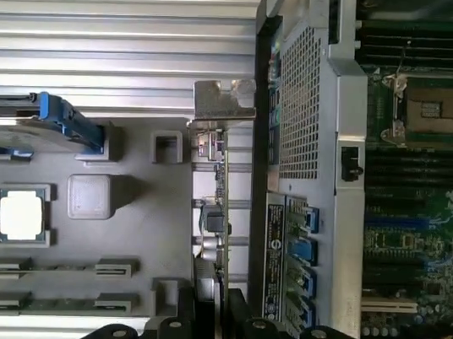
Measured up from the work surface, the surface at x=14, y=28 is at 0 mm.
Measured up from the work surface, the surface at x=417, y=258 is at 23 mm.
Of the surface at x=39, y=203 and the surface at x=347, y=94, the surface at x=347, y=94 is higher.
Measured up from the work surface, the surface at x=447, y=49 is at 25 mm.
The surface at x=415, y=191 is 23 mm above the work surface.
